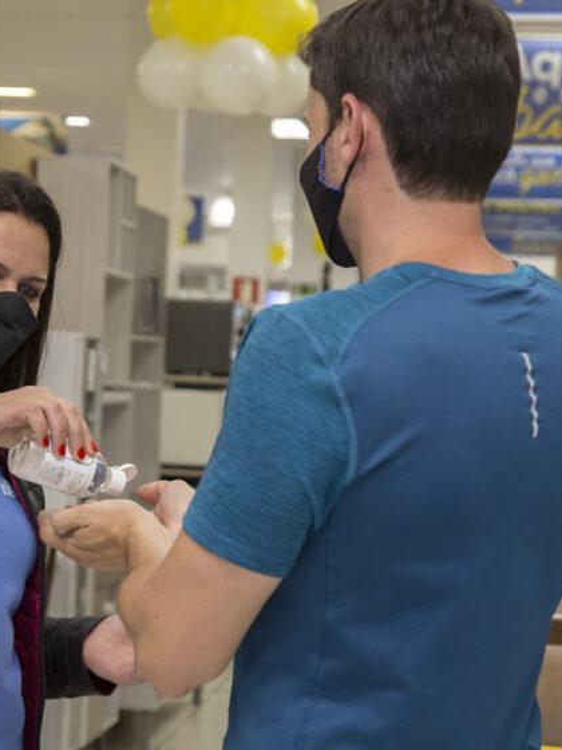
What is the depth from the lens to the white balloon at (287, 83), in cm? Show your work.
Opposite edges: (296, 56), (275, 118)
Real span parallel to the image plane ≈ 35.3 cm
Span in the image = √((296 - 275)² + (118 - 56)²) = 65 px
Focal length ≈ 1460 px
Distance from the camera = focal length · real span / span in the image = 1460 · 35.3 / 65 = 792.9 cm
